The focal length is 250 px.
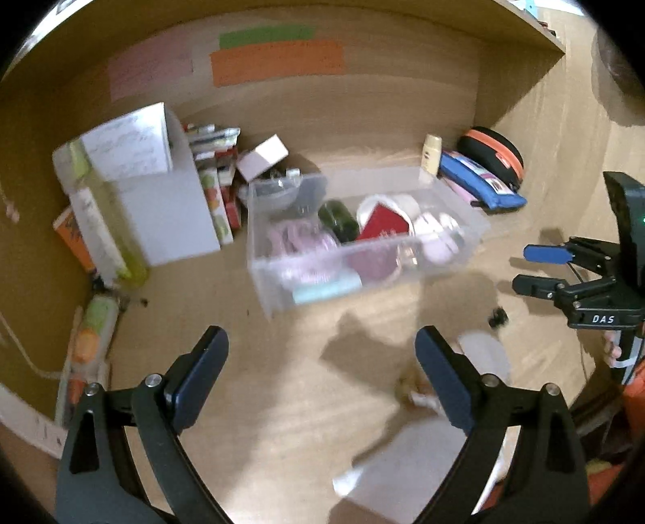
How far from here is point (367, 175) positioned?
33.4cm

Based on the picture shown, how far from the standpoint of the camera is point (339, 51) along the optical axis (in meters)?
0.293

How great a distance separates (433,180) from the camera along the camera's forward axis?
317mm

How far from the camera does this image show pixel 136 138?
0.171 meters

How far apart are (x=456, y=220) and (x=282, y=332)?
25.0cm

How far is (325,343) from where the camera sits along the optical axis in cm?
22.5

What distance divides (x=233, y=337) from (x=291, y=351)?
6.1 cm

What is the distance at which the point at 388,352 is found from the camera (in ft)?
0.702

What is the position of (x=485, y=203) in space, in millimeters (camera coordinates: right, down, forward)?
(283, -101, 357)

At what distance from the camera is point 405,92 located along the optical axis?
1.197ft

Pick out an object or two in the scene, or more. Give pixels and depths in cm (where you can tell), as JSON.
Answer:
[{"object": "white folder", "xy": [160, 209], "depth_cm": 26.6}, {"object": "green bottle", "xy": [339, 219], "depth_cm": 28.5}, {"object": "red box", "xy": [383, 223], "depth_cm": 25.7}, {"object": "clear plastic bin", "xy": [476, 235]}, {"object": "white box", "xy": [262, 160], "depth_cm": 32.2}]

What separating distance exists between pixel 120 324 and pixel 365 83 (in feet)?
1.706

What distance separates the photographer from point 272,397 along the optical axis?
0.185 meters

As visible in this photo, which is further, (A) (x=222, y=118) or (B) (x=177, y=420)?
(A) (x=222, y=118)

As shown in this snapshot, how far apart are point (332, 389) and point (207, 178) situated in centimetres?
27.9

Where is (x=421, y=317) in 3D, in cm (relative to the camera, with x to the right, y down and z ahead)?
(10.2, 5.8, 23.8)

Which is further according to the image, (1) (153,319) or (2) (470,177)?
(2) (470,177)
